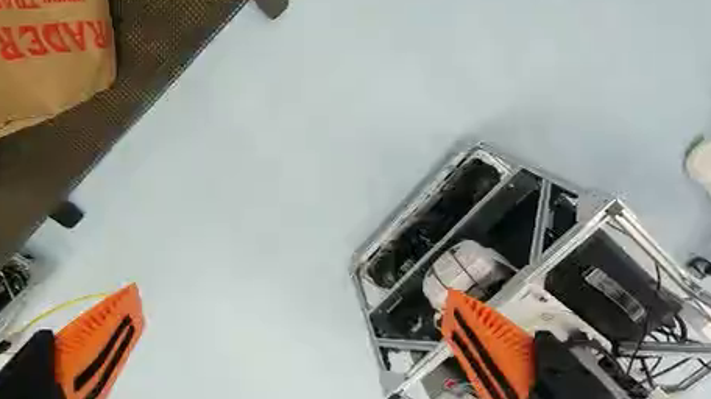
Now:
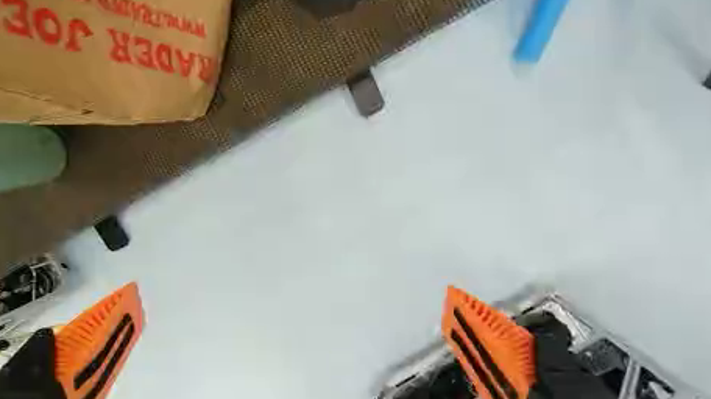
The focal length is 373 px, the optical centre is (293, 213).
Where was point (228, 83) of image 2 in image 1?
[126, 39]
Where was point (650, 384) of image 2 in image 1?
[560, 194]
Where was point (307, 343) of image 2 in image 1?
[283, 250]
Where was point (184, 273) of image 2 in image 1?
[148, 226]
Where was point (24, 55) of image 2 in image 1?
out of view
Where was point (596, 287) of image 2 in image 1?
[513, 125]
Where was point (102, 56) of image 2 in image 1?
out of view
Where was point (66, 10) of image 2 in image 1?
out of view
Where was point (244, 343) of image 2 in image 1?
[227, 269]
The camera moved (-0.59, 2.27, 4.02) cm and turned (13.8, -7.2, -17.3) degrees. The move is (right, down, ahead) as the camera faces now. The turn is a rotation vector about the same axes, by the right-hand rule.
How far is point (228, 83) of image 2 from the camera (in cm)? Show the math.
Match in image 1: (126, 39)
Lens distortion: small
Corrected for the turn = (126, 39) rotated by (-13.8, 7.2, 17.3) degrees = (229, 113)
Disparity in y = 113 − 83 = 30 px
Pixels from centre = 113 − 213 = -100 px
Depth = (focal length × move down − pixels from centre × move ahead) ÷ disparity = (373 × 2.27 − (-100) × 4.02) ÷ 30 = (846.71 − (-402)) ÷ 30 = 1248.71 ÷ 30 = 41.6 cm
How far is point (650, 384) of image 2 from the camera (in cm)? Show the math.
Match in image 1: (560, 194)
Lens distortion: too large to triangulate
Depth by eye ≈ 57.4 cm
